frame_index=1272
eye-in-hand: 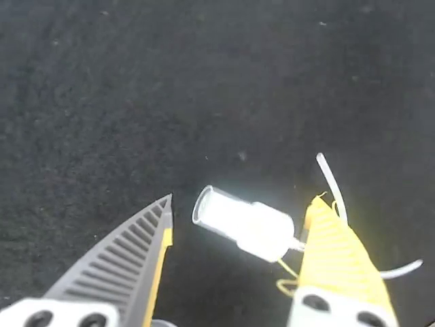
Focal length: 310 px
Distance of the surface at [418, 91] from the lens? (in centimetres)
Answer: The depth is 15.0 cm.
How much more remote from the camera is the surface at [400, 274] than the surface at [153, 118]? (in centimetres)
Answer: Depth difference is 5.4 cm.
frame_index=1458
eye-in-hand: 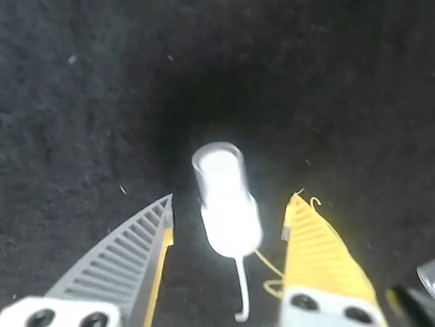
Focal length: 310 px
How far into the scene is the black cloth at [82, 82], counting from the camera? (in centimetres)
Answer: 9.7 cm from the camera.
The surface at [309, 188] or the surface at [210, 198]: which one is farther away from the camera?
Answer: The surface at [309, 188], by depth.
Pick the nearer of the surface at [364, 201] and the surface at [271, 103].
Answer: The surface at [271, 103] is the nearer one.
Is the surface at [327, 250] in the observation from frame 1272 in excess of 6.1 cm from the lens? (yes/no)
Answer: yes
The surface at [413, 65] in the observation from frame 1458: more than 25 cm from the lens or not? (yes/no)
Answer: no
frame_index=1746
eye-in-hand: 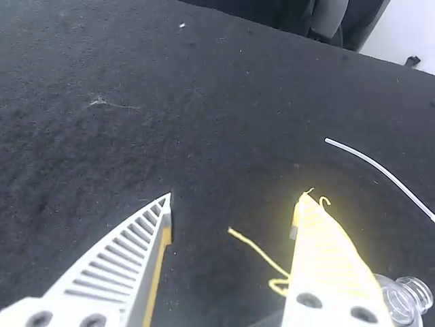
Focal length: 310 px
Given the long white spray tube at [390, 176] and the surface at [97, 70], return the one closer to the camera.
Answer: The long white spray tube at [390, 176] sits closer.
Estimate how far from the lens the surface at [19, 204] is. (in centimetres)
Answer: It's about 20.1 cm away.
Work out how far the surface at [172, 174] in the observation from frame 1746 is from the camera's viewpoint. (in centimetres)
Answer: That's 23.2 cm.
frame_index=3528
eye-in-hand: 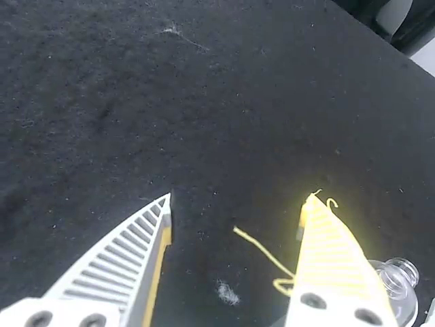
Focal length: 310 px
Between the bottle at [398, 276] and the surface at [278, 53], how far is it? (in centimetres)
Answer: Best guess: 20.2 cm.
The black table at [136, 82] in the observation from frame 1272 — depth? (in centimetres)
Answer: Estimated at 12.9 cm.
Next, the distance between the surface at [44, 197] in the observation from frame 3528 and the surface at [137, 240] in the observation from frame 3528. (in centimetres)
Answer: About 8.7 cm apart.
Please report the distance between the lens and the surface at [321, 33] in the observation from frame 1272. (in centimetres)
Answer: 13.3 cm or so.
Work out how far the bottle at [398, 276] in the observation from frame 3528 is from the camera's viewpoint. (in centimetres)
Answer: Close to 19.6 cm.
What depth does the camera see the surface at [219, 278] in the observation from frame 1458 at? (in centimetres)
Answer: Maybe 18.6 cm.
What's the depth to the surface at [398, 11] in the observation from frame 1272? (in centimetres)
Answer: Close to 13.5 cm.
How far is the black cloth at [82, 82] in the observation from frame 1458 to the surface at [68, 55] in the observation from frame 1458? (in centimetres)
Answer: It comes to 0.9 cm.
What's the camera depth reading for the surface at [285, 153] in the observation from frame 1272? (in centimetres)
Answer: 15.0 cm from the camera.
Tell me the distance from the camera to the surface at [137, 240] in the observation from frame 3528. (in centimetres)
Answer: Maybe 10.2 cm.
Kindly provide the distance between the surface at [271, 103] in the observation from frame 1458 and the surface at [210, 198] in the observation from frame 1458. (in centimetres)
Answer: About 4.2 cm.
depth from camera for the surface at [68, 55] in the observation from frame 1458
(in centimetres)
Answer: Depth: 9.1 cm.
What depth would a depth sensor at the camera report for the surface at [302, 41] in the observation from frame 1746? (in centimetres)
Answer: Around 39.0 cm.
